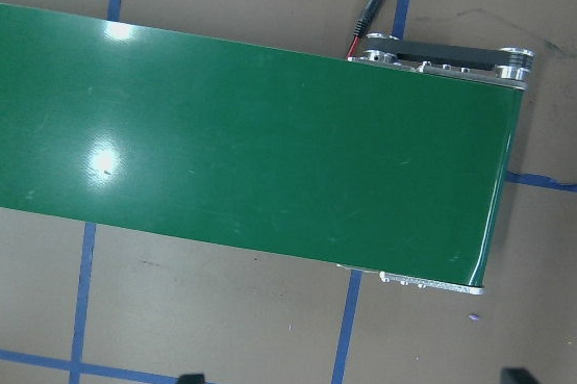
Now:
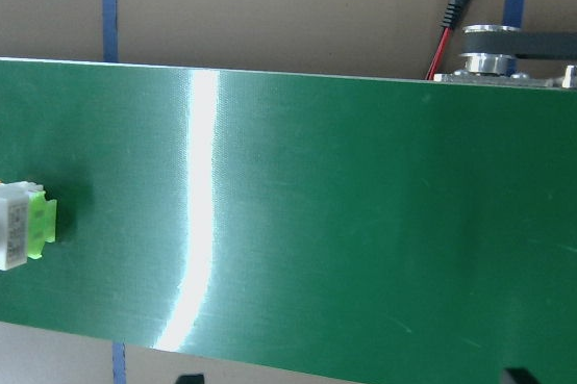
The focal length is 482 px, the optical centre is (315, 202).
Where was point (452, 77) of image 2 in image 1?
[358, 60]
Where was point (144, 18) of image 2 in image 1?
[143, 1]
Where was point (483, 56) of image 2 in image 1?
[378, 53]
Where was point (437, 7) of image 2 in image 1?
[352, 22]
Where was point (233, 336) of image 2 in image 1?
[201, 224]
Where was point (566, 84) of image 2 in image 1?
[421, 70]
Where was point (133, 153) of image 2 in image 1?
[141, 89]
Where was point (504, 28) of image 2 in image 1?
[391, 37]
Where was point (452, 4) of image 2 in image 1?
[360, 21]
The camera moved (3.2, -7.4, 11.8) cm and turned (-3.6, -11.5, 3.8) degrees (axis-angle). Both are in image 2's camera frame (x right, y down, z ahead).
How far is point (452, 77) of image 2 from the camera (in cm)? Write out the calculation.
In image 1: (358, 60)
Lens distortion: small
Without the rotation = (358, 60) rotated by (3.6, 11.5, -3.8) degrees = (449, 14)
Disparity in y = 14 − 77 = -63 px
Pixels from centre = 14 − 202 = -188 px
Depth = (focal length × move down − pixels from centre × move ahead) / disparity = (482 × (-7.4) − (-188) × 11.8) / (-63) = (-3566.8 − (-2218.4)) / (-63) = -1348.4 / (-63) = 21.4 cm
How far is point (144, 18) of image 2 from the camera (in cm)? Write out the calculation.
In image 1: (143, 1)
Lens distortion: small
Without the rotation = (143, 1) rotated by (3.6, 11.5, -3.8) degrees = (230, -15)
Disparity in x = 230 − 144 = 86 px
Pixels from centre = 230 − 315 = -85 px
Depth = (focal length × move right − pixels from centre × move ahead) / disparity = (482 × 3.2 − (-85) × 11.8) / 86 = (1542.4 − (-1003)) / 86 = 2545.4 / 86 = 29.6 cm
